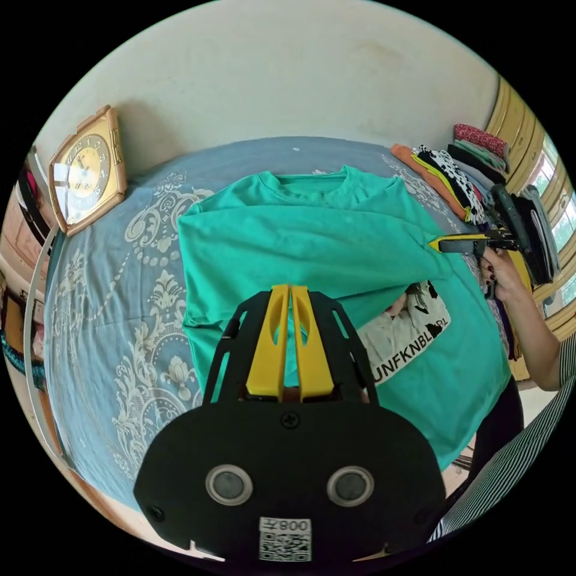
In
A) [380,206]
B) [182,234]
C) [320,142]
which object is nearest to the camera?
[182,234]

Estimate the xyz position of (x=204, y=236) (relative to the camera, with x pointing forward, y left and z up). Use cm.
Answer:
(26.9, 15.3, 10.0)

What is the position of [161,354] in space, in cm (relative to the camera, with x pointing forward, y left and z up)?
(20.5, 20.0, -9.6)

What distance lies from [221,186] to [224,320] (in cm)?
33.4

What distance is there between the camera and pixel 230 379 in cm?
6.3

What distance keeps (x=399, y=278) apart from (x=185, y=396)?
395mm

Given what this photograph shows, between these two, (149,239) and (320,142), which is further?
(320,142)

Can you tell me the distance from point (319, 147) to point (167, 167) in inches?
21.44

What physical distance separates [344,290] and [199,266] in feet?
0.75

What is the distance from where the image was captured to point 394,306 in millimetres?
254

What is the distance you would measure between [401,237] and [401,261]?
6.2 centimetres

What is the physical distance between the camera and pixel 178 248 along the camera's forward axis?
0.915 ft

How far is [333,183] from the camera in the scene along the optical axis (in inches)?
14.32

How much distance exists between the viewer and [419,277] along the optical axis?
0.27m

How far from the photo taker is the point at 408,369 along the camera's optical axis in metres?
0.21

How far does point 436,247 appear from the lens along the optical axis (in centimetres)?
27.7

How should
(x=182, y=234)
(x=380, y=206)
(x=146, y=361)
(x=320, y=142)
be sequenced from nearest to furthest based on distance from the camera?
(x=146, y=361), (x=182, y=234), (x=380, y=206), (x=320, y=142)

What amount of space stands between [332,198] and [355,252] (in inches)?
5.99

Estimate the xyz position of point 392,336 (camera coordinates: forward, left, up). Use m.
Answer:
(0.236, -0.163, -0.071)

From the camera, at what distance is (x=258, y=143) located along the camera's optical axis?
1.470 ft

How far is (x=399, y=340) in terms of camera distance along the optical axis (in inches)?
9.18

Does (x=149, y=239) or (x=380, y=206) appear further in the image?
(x=380, y=206)

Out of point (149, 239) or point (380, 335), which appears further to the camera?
point (149, 239)
